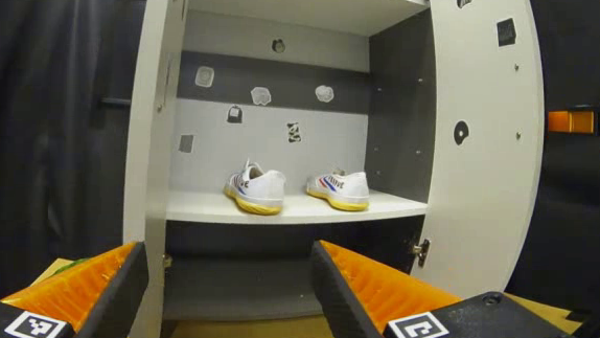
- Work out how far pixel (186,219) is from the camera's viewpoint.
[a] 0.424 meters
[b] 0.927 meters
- a
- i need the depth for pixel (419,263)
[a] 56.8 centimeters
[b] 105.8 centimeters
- a
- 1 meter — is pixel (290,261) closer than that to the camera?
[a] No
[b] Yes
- b
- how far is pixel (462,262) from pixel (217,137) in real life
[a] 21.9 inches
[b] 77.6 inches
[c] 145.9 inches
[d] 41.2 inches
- a
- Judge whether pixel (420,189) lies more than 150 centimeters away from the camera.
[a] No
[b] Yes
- a
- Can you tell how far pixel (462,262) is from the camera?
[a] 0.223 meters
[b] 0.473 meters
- b
